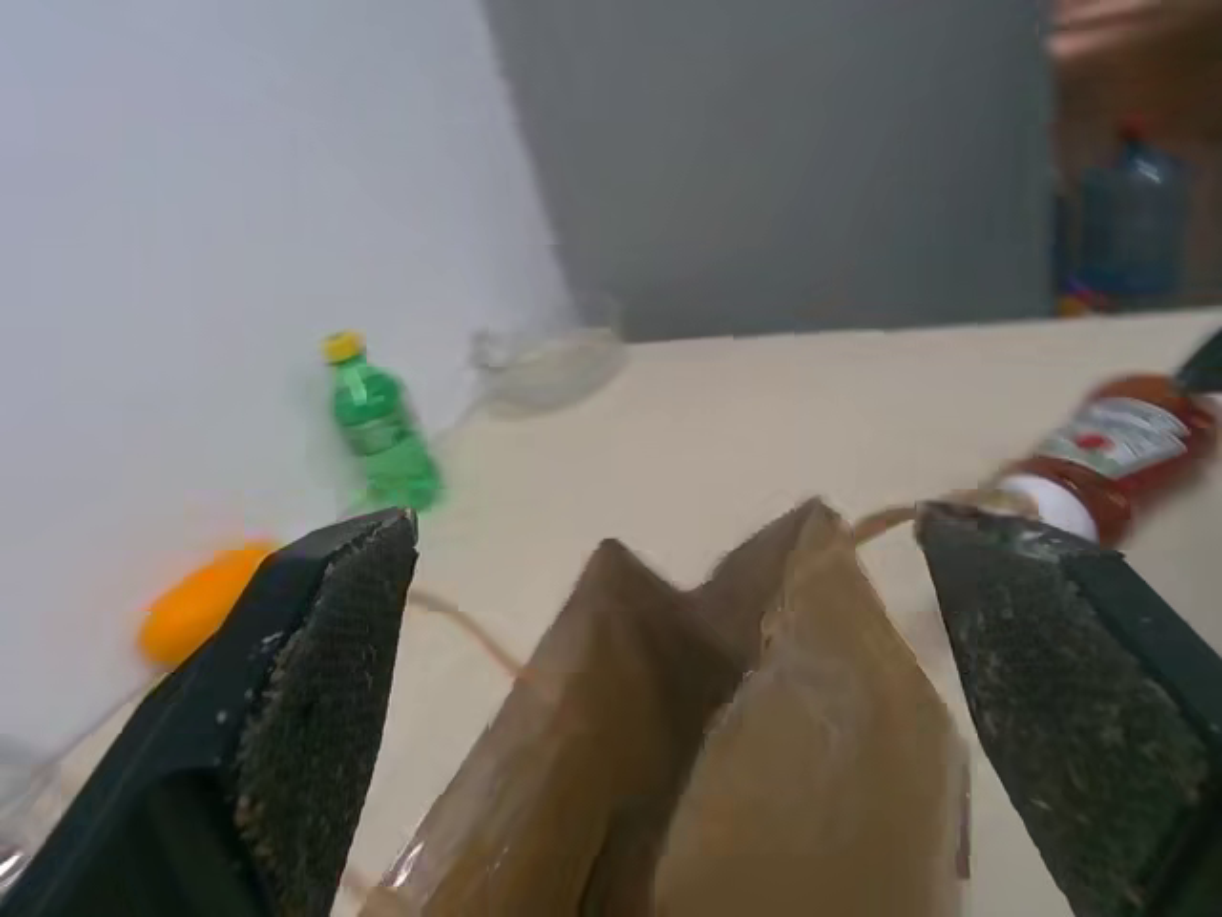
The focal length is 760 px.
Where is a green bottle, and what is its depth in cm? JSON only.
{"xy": [375, 421], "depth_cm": 59.3}
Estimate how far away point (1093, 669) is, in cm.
6.9
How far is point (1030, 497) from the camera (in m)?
0.372
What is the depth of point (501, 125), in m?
0.839
